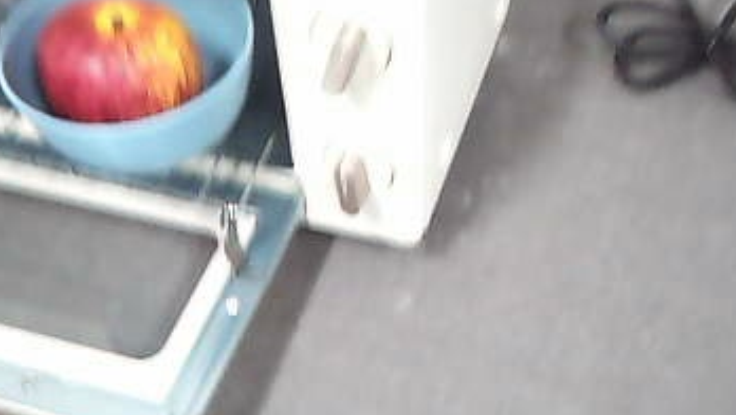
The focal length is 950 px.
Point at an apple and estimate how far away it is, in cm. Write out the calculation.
Location: (117, 58)
Edge pixels: (37, 58), (201, 58)
Span in the image = 201 − 37 = 164 px
Physical span ≈ 7.4 cm
Depth = focal length × physical span / span in the image = 950 × 7.4 / 164 = 42.9 cm
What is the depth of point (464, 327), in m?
0.507
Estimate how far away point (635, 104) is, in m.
0.598
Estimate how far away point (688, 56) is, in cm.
59.7
